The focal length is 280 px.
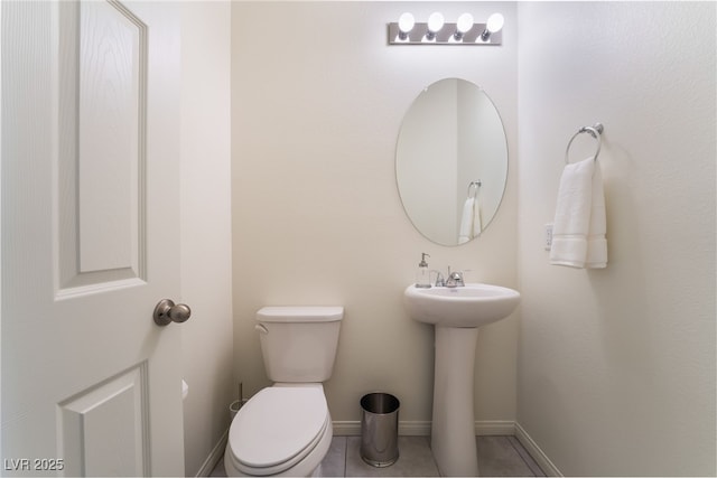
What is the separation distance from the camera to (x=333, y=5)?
1.49 meters

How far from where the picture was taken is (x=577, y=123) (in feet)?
3.58

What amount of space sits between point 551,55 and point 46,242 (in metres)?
1.74

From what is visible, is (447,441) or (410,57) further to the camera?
(410,57)

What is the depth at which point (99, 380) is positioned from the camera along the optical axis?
0.51 m

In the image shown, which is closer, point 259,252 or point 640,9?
point 640,9

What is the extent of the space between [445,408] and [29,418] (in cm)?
132

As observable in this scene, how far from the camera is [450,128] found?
150 cm

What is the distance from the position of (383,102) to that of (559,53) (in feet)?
2.53

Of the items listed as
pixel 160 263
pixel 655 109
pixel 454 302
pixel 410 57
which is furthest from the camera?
pixel 410 57

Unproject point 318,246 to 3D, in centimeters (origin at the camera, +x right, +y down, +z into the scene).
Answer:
(-21, 4, 150)

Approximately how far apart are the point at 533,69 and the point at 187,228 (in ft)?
5.62

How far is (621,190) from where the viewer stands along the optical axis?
2.98 feet

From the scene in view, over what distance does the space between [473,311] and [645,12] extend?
1.06m

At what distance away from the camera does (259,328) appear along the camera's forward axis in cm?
133

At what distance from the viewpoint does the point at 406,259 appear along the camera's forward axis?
1495 millimetres

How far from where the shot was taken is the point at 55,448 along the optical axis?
0.44 metres

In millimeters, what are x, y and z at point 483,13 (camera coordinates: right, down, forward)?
(658, -1186, 1498)

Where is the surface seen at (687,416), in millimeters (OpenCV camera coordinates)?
(839, 454, 726)

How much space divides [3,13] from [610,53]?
57.6 inches

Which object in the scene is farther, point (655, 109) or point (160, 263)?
point (655, 109)

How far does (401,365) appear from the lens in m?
1.50

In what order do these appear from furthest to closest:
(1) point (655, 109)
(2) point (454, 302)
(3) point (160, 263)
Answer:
(2) point (454, 302), (1) point (655, 109), (3) point (160, 263)
